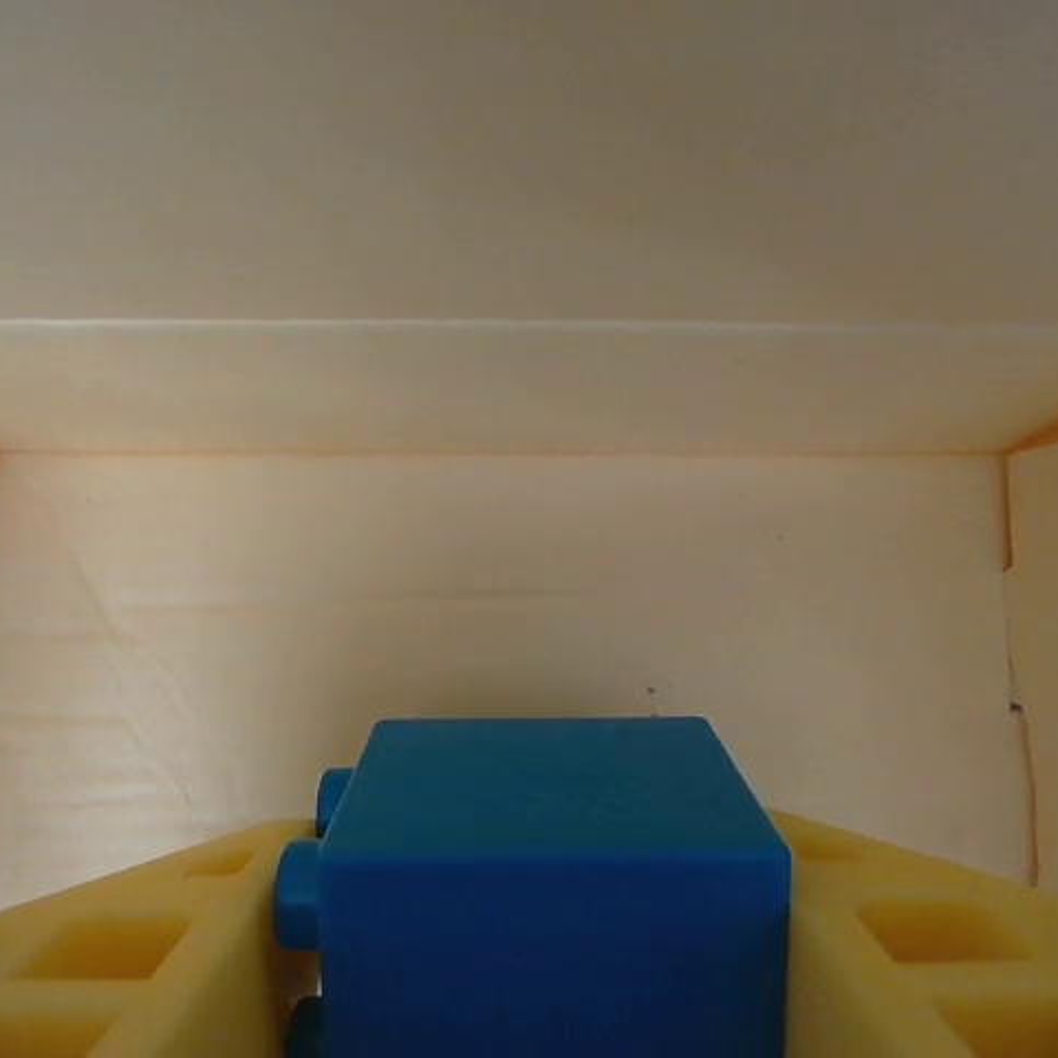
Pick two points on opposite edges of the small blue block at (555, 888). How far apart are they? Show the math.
Physical size ≈ 4.3 cm
Edges: (294, 888), (787, 888)
Apparent size = 787 - 294 = 493 px
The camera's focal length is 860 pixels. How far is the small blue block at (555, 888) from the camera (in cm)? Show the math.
Distance = focal length · physical size / apparent size = 860 · 4.3 / 493 = 7.5 cm
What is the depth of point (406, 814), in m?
0.075
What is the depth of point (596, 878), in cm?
6.9
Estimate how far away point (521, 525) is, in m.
0.119
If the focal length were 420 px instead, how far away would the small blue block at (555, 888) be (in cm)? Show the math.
Distance = focal length · physical size / apparent size = 420 · 4.3 / 493 = 3.7 cm
